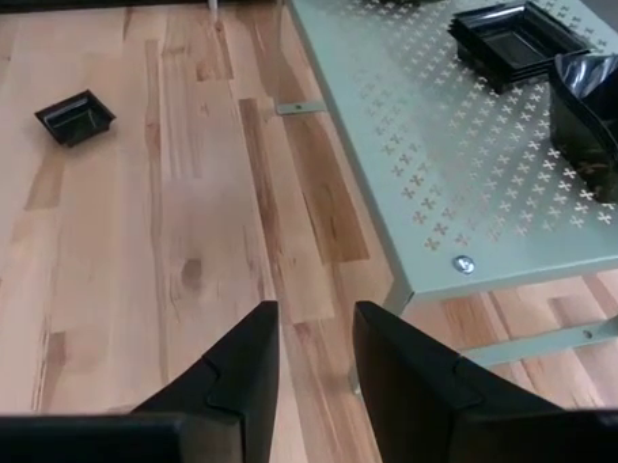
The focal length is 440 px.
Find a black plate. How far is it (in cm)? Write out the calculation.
Location: (76, 118)
Opposite edges: (49, 131), (103, 106)
Apparent size = sqrt((103 - 49)**2 + (131 - 106)**2) = 60 px
Real size ~ 6.0 cm
Distance from the camera = focal length * real size / apparent size = 440 * 6.0 / 60 = 44.0 cm
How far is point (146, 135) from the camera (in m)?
0.462
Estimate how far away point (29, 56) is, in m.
0.535
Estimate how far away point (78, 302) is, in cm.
34.9
